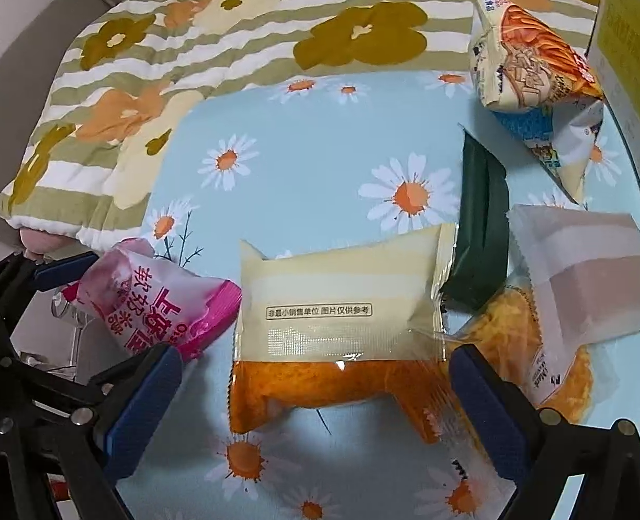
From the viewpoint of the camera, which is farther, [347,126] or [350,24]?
[350,24]

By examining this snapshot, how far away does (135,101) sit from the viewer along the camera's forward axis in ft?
1.956

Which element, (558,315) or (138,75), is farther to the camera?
(138,75)

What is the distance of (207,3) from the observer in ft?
2.307

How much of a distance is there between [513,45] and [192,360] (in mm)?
259

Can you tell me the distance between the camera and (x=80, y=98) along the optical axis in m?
0.616

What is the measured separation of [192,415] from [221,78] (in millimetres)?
604

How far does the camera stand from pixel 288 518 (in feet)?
0.455

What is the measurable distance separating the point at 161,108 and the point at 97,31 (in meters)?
0.678

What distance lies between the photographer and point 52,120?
60.8 cm

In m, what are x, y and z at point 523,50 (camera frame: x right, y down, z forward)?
(0.104, -0.106, 0.112)

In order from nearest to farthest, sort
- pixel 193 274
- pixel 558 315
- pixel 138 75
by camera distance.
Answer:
pixel 558 315 < pixel 193 274 < pixel 138 75

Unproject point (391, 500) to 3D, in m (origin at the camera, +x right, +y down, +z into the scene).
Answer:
(0.039, 0.126, 0.131)

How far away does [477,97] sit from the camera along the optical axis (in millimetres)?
192

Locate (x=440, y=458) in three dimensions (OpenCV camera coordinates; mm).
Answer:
(62, 101, 132)

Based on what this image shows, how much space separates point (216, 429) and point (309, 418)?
0.060 m

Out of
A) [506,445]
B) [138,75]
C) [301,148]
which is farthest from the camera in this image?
[138,75]

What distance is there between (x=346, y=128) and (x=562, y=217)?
0.154 m

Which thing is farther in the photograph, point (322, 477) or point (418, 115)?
point (418, 115)

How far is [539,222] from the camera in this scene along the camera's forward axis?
12.2 centimetres

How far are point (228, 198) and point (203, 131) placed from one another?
0.288 ft

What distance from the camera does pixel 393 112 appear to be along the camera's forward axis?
0.680ft

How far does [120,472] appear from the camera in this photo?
5.5 centimetres
